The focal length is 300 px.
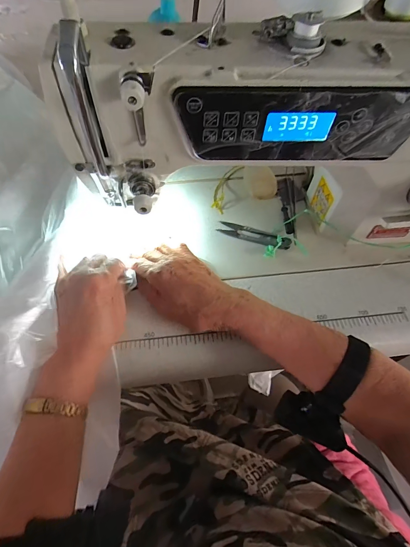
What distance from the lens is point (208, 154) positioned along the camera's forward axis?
26.5 cm

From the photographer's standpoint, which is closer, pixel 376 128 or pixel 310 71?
pixel 310 71

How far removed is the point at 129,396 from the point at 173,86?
0.49 meters

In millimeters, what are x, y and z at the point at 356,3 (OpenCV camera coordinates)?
(238, -422, 475)

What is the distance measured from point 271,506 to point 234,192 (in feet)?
1.34

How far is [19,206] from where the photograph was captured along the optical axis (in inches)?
15.78

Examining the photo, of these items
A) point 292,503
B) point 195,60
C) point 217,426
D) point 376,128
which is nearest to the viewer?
point 195,60

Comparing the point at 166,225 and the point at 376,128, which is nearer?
the point at 376,128

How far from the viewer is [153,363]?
1.067 feet

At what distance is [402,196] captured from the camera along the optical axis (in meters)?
0.33

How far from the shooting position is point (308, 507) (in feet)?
1.19

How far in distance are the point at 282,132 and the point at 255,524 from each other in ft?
1.36

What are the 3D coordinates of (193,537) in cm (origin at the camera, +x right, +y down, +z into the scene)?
(-1.4, 31.6, 36.4)

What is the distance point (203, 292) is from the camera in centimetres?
31.1

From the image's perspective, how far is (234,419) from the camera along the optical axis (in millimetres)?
529

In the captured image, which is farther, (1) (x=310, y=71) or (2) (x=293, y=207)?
(2) (x=293, y=207)

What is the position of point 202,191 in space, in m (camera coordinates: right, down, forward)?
(-0.004, -0.121, 0.447)

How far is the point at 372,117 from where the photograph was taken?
0.25m

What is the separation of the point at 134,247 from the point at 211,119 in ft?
0.66

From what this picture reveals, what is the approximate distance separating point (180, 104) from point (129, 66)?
0.04 meters

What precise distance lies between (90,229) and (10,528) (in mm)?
295

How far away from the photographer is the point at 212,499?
386 millimetres

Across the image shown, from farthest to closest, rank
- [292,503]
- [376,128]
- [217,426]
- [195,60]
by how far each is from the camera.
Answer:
[217,426]
[292,503]
[376,128]
[195,60]
